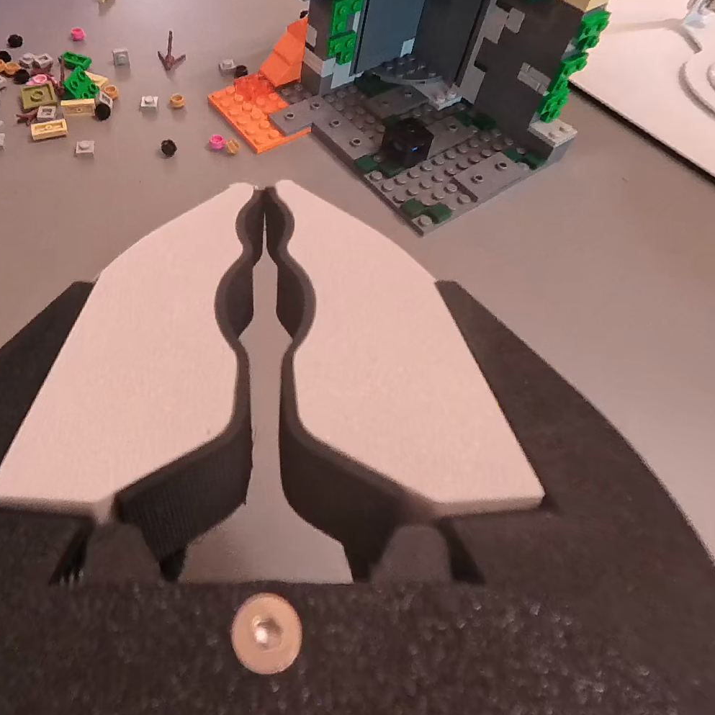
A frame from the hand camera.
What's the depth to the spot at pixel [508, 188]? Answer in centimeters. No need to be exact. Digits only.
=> 27
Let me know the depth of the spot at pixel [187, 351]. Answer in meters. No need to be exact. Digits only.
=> 0.08
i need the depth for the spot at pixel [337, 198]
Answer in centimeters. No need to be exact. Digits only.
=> 25
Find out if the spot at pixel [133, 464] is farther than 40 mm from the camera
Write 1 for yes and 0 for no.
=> 1
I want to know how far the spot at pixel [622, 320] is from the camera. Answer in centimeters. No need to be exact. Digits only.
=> 25
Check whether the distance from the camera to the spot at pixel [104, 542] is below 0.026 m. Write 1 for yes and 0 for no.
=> 0
